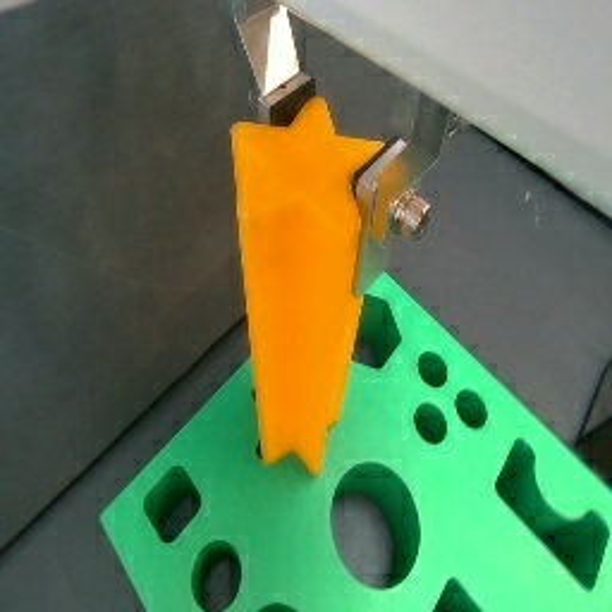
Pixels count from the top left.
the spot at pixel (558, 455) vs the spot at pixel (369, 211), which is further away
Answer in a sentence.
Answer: It would be the spot at pixel (558, 455).
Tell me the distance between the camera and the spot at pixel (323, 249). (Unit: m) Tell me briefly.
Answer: Close to 0.12 m.
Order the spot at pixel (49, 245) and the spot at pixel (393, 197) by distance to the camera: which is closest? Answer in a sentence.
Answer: The nearer one is the spot at pixel (393, 197).
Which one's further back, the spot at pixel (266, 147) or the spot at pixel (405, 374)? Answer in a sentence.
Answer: The farther one is the spot at pixel (405, 374).
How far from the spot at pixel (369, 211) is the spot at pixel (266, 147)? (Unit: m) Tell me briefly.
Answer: About 0.04 m, straight-line.
